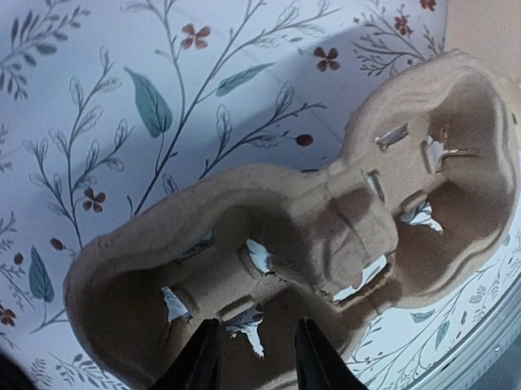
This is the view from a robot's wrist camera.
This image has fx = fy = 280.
Quick one: gripper-relative move to the brown pulp cup carrier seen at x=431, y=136, all three components in inches? Count right and down and forward as positive. [3.8, -2.3, 2.8]
